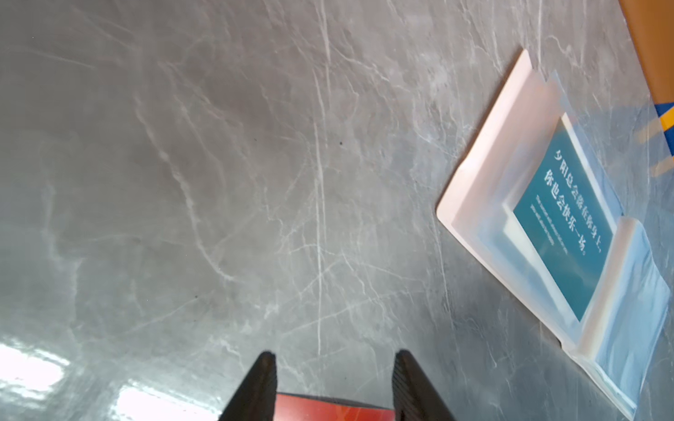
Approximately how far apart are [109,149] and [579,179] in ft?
1.08

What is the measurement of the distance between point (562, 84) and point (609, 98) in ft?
0.31

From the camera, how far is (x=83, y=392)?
125 millimetres

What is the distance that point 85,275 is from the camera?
120mm

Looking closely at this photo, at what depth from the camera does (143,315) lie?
0.431ft

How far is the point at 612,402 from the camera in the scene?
0.38 m

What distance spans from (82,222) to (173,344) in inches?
2.38

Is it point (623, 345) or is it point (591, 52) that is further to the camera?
point (623, 345)

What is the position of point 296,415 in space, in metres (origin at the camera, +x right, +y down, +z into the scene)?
(-0.022, 0.103, 0.172)

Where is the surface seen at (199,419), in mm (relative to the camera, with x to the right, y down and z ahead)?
(-64, 91, 148)

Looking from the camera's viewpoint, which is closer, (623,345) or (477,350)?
(477,350)

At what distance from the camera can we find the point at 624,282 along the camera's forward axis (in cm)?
30.6

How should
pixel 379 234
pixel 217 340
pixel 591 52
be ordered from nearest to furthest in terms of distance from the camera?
pixel 217 340 < pixel 379 234 < pixel 591 52

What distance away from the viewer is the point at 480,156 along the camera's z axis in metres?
0.22

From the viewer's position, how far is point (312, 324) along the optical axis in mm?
171

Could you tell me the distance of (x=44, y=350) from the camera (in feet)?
0.39

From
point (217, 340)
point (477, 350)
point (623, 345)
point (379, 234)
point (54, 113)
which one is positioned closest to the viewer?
point (54, 113)

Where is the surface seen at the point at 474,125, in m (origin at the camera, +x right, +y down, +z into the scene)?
(0.098, -0.057, 0.216)

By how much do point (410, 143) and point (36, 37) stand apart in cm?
17.5

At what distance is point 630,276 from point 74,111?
1.488ft

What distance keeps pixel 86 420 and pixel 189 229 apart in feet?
0.26

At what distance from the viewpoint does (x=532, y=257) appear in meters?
0.23

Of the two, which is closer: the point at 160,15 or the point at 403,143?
the point at 160,15
